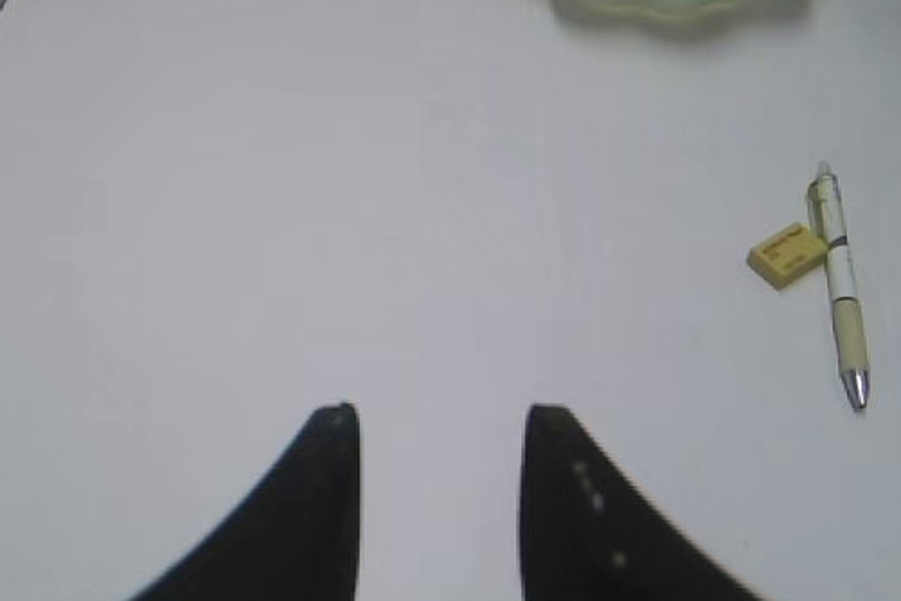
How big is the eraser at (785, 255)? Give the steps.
Physical size ≈ 3.4 cm
Endpoints: (759, 273), (816, 236)
Apparent size = √((816 − 759)² + (273 − 236)²) = 68 px
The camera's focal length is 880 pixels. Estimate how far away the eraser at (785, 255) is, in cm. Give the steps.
Distance from the camera = focal length × physical size ÷ apparent size = 880 × 3.4 ÷ 68 = 44.0 cm
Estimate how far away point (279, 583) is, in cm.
7.7
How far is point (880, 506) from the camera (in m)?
0.35
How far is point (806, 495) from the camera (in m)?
0.36
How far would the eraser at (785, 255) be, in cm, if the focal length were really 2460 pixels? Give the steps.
Distance from the camera = focal length × physical size ÷ apparent size = 2460 × 3.4 ÷ 68 = 123.0 cm
